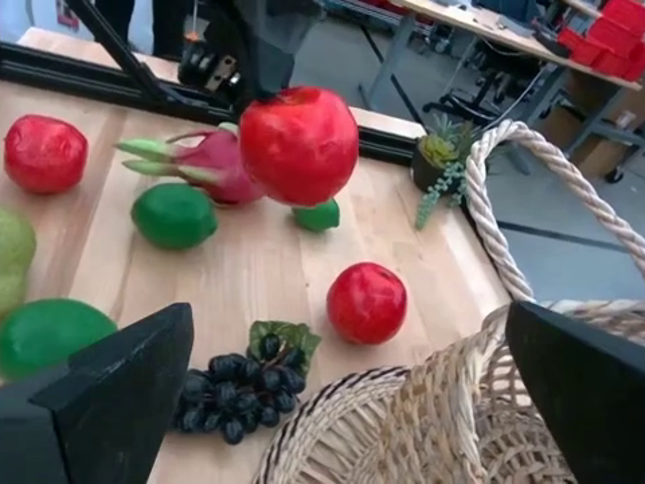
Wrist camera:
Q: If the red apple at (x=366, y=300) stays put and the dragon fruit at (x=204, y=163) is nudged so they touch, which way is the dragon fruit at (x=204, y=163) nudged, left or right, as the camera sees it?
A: right
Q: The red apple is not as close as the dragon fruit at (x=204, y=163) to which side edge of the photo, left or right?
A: left
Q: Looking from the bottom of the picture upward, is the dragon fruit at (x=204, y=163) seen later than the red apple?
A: yes
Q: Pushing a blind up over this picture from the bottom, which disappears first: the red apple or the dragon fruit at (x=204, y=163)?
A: the red apple
